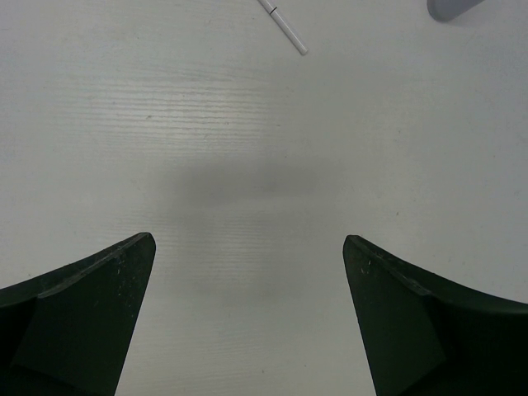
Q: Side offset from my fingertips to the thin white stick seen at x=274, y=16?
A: For the thin white stick seen at x=274, y=16: 1.5 cm to the right.
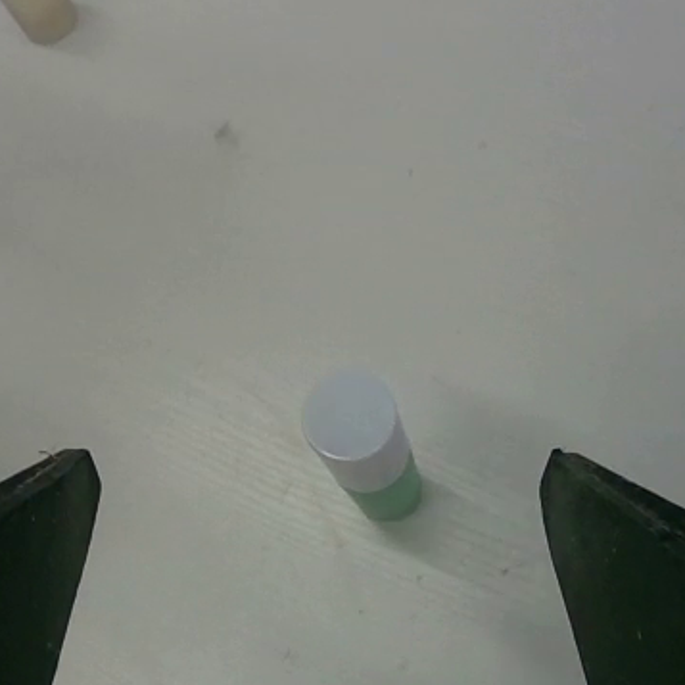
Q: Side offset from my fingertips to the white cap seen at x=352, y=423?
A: For the white cap seen at x=352, y=423: 1.1 cm to the right.
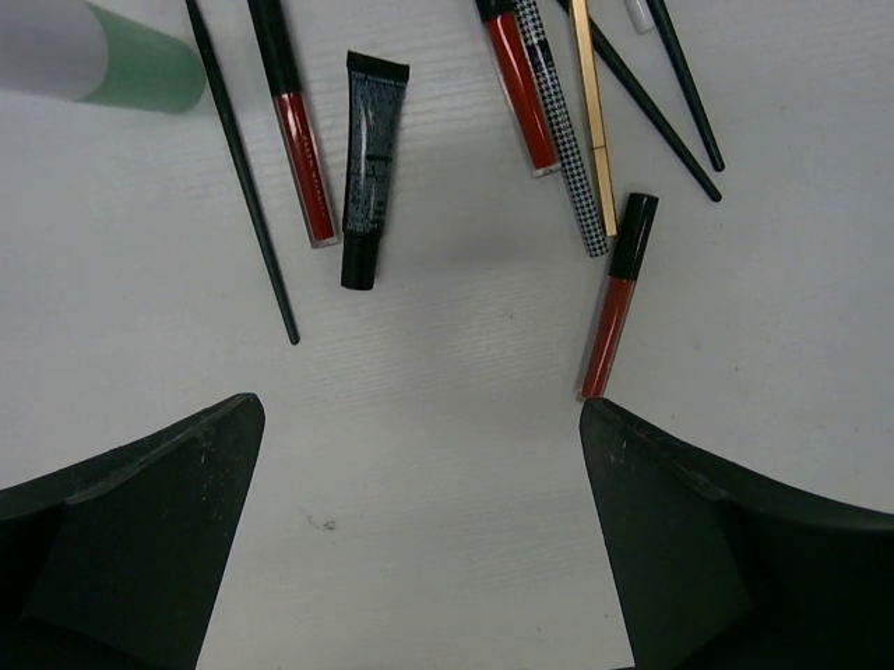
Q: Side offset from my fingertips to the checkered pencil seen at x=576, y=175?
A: For the checkered pencil seen at x=576, y=175: 6.3 cm to the right.
